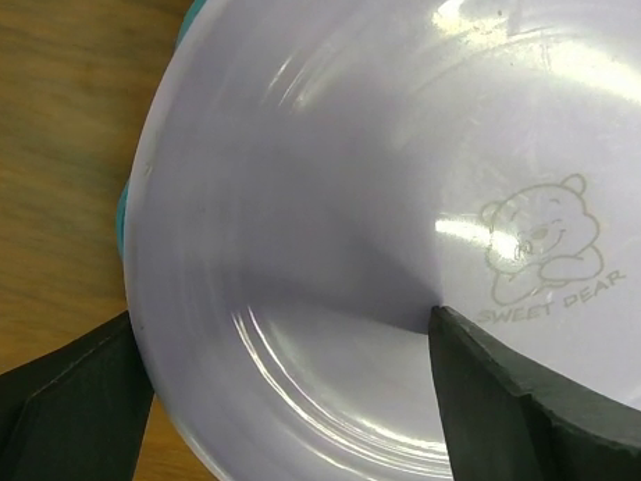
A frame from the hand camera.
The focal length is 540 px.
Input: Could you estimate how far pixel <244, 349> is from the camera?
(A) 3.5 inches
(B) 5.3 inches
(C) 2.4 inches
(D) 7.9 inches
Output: (B) 5.3 inches
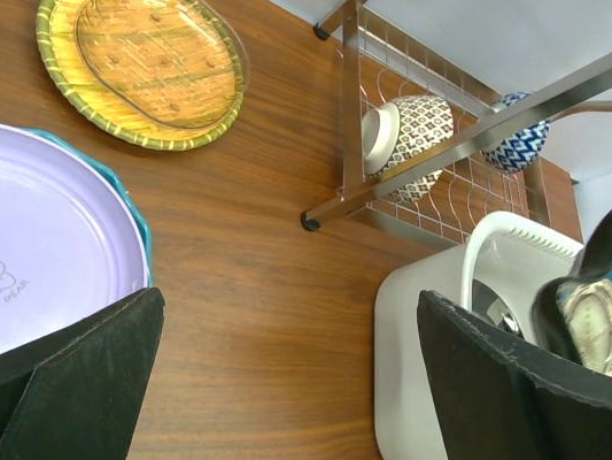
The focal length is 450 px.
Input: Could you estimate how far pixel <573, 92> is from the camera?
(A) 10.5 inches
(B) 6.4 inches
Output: (A) 10.5 inches
